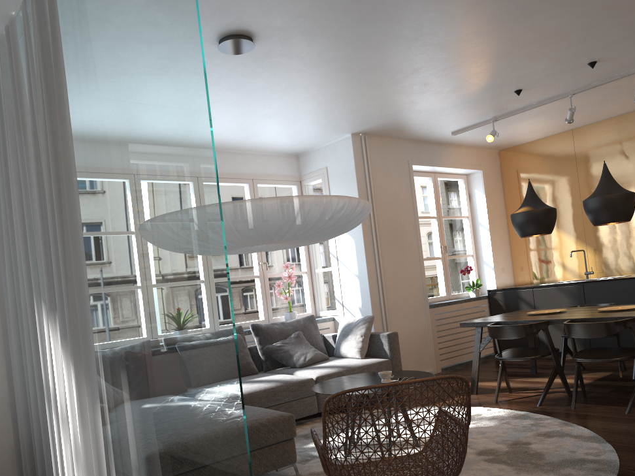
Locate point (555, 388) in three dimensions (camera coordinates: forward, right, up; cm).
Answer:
(515, 216, -137)

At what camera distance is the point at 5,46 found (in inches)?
133

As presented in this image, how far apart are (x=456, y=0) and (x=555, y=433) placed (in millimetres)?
2838

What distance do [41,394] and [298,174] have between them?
4.46m

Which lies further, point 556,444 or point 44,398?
point 556,444

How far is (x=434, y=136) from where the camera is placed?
6.92 metres

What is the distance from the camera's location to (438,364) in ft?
22.2

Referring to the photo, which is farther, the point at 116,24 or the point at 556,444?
the point at 556,444

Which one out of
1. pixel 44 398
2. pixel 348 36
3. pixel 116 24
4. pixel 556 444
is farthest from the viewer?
pixel 348 36

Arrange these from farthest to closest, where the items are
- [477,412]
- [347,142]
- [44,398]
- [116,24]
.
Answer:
[347,142], [477,412], [44,398], [116,24]

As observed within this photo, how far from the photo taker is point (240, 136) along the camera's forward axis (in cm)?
598

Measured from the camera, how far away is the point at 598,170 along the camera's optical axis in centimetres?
715

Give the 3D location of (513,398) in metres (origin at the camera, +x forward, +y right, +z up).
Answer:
(4.95, 1.72, -1.40)

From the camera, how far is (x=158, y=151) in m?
2.15

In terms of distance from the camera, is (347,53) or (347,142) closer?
(347,53)

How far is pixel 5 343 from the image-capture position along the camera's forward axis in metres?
3.74

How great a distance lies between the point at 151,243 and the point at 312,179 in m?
4.74

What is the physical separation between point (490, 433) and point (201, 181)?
2.98 meters

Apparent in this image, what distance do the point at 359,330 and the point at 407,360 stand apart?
1.12 metres

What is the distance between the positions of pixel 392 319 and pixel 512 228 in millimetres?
2709

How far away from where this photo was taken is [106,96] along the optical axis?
98.8 inches

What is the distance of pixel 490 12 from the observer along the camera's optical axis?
385cm

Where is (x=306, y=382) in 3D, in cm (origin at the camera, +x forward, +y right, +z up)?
(479, -9, -122)
